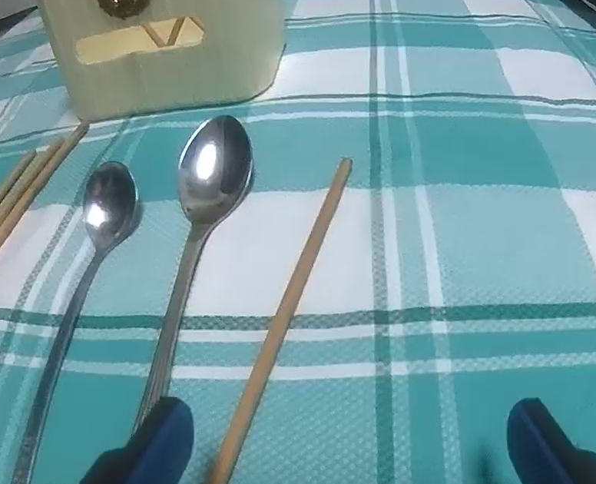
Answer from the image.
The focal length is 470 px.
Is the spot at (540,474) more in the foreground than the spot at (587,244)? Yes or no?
yes
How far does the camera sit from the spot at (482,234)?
Close to 20.1 cm.
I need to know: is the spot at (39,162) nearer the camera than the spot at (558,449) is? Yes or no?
no
